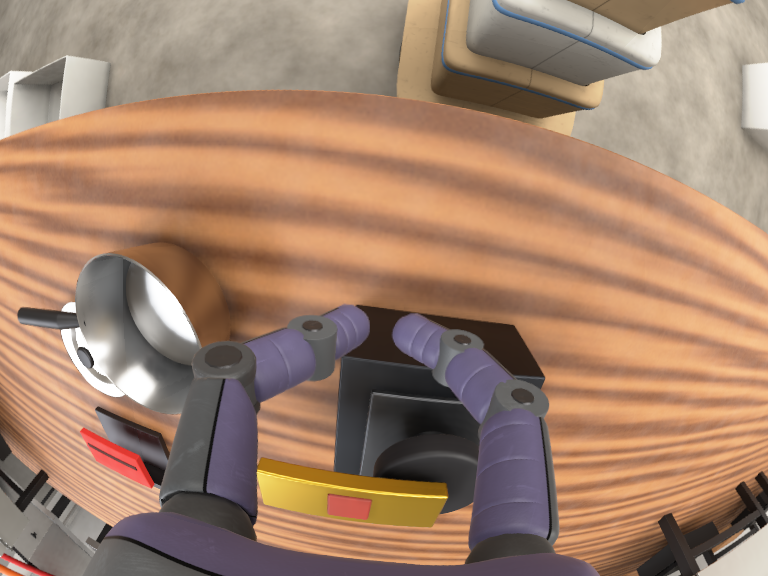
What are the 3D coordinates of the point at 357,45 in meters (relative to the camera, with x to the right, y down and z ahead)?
(-0.084, -0.772, 0.863)

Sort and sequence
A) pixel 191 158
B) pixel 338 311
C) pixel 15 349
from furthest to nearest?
pixel 15 349 > pixel 191 158 > pixel 338 311

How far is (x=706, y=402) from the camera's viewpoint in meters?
0.362

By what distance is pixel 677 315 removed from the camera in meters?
0.304

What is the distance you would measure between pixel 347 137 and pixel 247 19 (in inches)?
42.25

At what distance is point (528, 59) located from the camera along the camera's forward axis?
436 mm

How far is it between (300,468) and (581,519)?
64.8 centimetres

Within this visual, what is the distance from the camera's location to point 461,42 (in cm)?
46.7

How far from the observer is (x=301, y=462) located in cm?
41.2

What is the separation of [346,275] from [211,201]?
0.494 ft

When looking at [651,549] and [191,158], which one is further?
[651,549]

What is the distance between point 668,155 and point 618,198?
3.907ft

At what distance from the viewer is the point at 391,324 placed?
286 millimetres

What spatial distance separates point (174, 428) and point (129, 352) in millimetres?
170

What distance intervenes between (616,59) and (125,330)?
0.749 meters

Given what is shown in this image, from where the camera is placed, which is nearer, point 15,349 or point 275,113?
point 275,113

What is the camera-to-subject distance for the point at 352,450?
0.270 meters

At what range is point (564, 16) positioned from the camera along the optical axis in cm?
26.8

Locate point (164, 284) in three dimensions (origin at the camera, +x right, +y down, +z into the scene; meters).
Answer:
(-0.178, -0.003, 0.229)

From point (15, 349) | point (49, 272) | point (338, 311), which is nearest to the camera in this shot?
point (338, 311)

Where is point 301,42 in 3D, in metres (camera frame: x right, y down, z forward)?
(-0.270, -0.803, 0.859)

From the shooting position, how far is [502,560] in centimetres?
3.9

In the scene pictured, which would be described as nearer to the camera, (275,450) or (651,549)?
(275,450)
